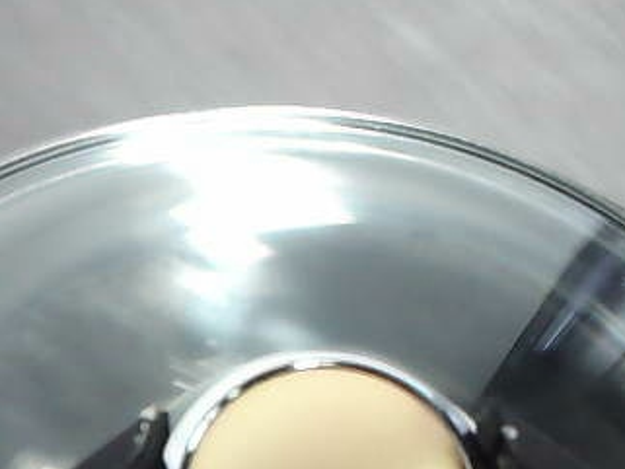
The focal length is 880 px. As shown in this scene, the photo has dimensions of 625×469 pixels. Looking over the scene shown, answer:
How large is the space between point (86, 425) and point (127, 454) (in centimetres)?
9.6

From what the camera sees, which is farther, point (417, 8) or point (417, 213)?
point (417, 8)

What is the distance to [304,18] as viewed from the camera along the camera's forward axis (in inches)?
18.52

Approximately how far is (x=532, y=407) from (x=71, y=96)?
0.301 m

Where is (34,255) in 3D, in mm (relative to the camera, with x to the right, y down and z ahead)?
(-65, 5, 209)

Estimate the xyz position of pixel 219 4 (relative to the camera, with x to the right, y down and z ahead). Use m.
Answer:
(-0.049, -0.122, 0.473)

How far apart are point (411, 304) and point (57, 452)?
89 mm

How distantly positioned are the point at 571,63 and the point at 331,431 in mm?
392

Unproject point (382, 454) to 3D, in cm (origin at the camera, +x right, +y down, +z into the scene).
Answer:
(0.9, 2.7, 10.7)

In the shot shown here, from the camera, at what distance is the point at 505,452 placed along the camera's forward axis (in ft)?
0.365

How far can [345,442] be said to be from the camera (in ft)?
0.354

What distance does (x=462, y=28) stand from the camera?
472 millimetres

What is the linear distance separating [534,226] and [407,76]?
249 mm

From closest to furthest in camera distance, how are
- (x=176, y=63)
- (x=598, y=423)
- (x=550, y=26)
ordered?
(x=598, y=423), (x=176, y=63), (x=550, y=26)

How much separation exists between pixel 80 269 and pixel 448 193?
3.58 inches

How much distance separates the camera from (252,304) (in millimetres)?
215

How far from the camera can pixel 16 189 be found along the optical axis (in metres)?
0.212

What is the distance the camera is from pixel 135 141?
0.720 ft

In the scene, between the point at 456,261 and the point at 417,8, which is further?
the point at 417,8

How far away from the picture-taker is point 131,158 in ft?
0.717

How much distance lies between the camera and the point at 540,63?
18.09 inches

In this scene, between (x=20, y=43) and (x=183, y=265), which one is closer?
(x=183, y=265)

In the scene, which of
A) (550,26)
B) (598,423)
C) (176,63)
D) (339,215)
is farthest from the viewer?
(550,26)
